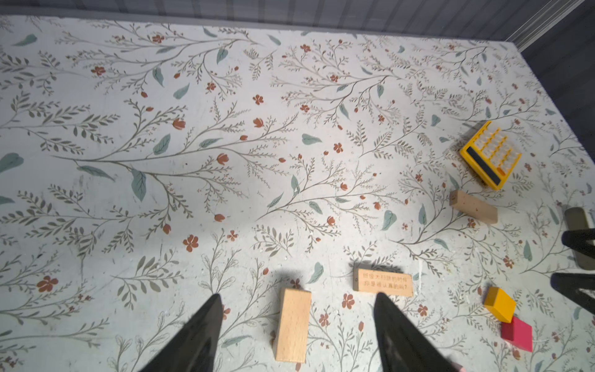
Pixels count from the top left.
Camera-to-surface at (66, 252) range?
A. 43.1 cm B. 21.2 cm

B. 21.2 cm

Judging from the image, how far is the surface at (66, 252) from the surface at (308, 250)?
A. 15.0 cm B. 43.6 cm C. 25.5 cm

C. 25.5 cm

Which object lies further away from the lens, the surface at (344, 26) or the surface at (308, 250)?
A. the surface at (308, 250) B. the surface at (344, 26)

B. the surface at (344, 26)

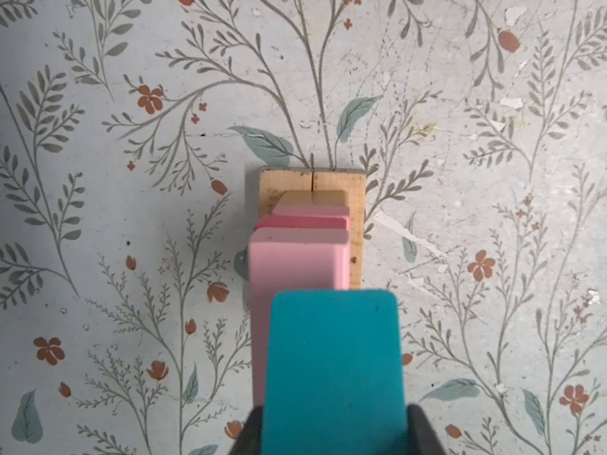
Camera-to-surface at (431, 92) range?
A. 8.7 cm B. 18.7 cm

B. 18.7 cm

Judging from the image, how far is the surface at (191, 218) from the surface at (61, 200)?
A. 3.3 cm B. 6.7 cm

B. 6.7 cm

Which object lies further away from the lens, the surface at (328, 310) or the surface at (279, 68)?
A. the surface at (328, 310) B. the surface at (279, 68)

B. the surface at (279, 68)

